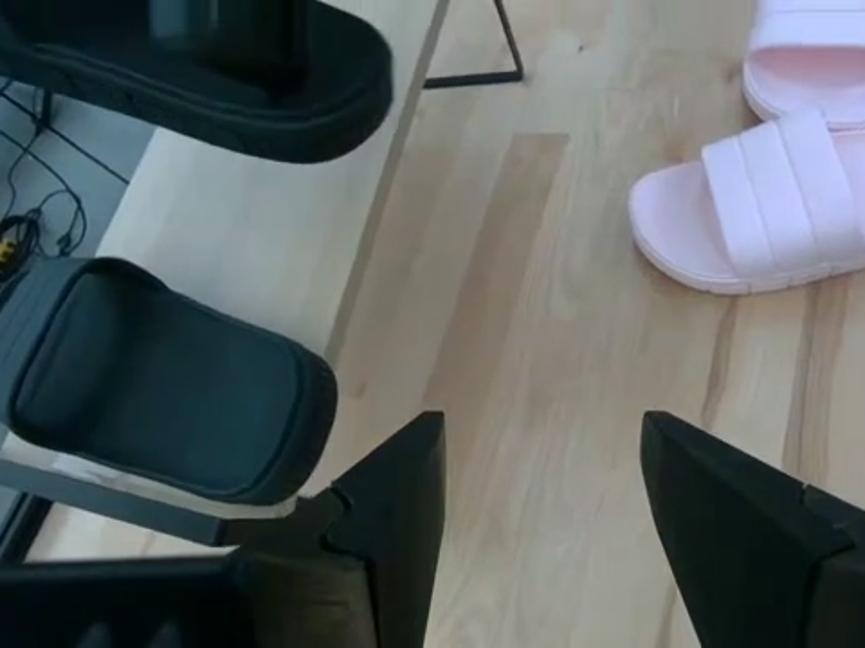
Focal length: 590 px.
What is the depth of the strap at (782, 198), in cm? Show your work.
Physical size ≈ 9.2 cm
Edge pixels: (762, 124), (801, 268)
Size in pixels = sqrt((801 - 762)^2 + (268 - 124)^2) = 149 px
Depth = focal length * physical size / size in pixels = 590 * 9.2 / 149 = 36.4 cm
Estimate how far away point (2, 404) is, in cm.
25.5
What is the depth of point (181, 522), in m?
0.231
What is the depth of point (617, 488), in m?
0.359
